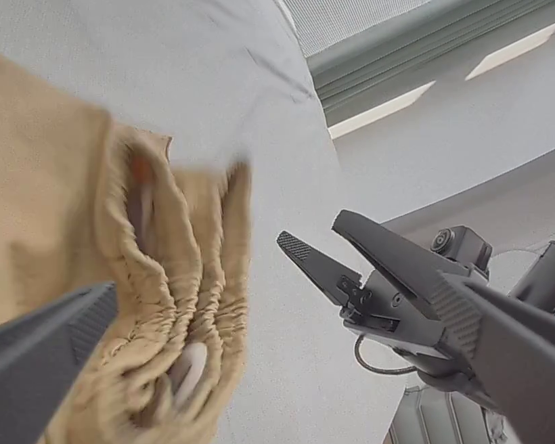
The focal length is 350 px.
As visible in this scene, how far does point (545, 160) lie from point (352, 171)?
3.638ft

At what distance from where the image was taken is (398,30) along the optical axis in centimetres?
147.5

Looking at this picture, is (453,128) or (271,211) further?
(453,128)

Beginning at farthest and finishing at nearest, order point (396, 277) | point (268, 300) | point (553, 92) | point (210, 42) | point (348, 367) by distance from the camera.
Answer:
1. point (553, 92)
2. point (348, 367)
3. point (210, 42)
4. point (268, 300)
5. point (396, 277)

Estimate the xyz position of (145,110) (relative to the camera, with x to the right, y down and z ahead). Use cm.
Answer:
(-12.3, -9.8, 30.0)

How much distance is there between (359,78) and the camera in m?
1.718

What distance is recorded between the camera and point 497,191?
196.5 centimetres

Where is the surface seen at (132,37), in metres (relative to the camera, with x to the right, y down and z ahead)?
(-0.150, -0.179, 0.302)

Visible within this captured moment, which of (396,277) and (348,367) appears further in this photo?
(348,367)

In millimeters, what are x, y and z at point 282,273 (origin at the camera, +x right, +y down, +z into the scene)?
(7, 66, 467)

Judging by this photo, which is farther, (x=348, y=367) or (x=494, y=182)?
(x=494, y=182)

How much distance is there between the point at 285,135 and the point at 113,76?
17.60 inches

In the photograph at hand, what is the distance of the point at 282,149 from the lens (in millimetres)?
629

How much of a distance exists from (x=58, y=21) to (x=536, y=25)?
7.707 ft

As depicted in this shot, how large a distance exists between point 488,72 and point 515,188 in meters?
0.818

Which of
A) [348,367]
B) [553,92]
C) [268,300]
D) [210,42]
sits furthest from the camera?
[553,92]

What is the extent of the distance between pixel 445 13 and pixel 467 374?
1.775 metres

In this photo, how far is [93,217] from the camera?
0.664 feet

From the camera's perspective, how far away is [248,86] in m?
0.567

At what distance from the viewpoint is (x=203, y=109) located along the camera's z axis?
0.403 metres

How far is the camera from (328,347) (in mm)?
529

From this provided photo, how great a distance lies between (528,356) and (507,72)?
217.0cm

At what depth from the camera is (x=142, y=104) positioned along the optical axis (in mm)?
298
